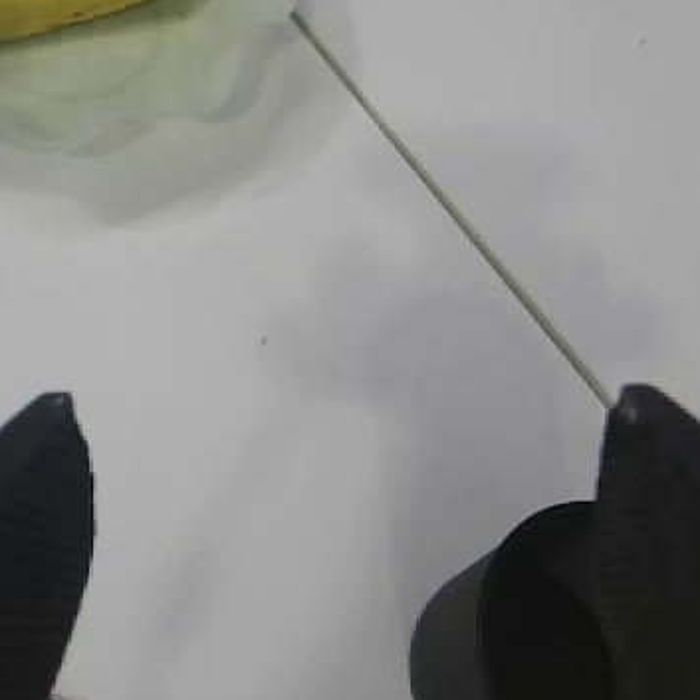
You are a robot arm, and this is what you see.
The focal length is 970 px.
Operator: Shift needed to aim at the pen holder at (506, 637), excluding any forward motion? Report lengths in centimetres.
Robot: Right 6.6 centimetres, down 23.1 centimetres
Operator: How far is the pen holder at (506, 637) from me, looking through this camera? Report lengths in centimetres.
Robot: 37.6 centimetres
